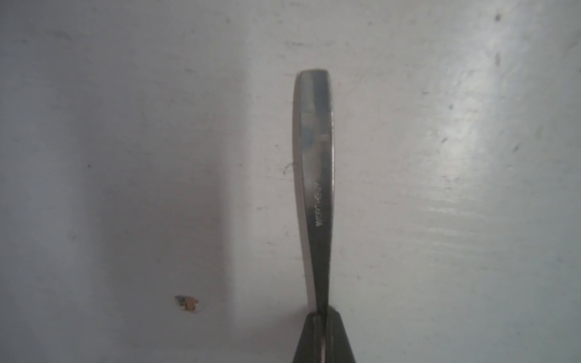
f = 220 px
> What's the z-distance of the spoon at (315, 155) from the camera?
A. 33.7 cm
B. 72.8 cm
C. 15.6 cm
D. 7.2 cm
D
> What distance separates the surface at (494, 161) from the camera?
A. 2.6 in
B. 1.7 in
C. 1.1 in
A
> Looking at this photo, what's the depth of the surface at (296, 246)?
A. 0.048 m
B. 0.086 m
B
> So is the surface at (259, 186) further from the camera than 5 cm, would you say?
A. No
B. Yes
B
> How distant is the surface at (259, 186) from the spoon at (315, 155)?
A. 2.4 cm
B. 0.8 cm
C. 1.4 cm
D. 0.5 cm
A
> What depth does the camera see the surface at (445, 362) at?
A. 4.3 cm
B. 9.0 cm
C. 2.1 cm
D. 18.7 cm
B
